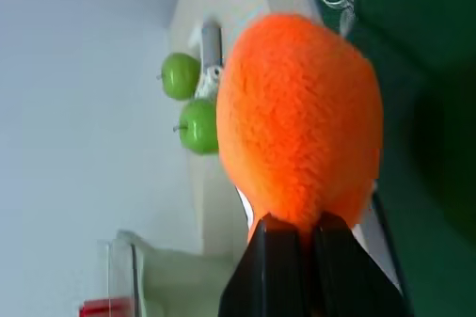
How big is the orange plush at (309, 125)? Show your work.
True span ≈ 4.3 cm
Endpoints: (216, 125), (382, 125)
Apparent span = 382 - 216 = 166 px
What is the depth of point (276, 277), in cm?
6.8
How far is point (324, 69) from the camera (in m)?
0.091
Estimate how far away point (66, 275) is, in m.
0.554
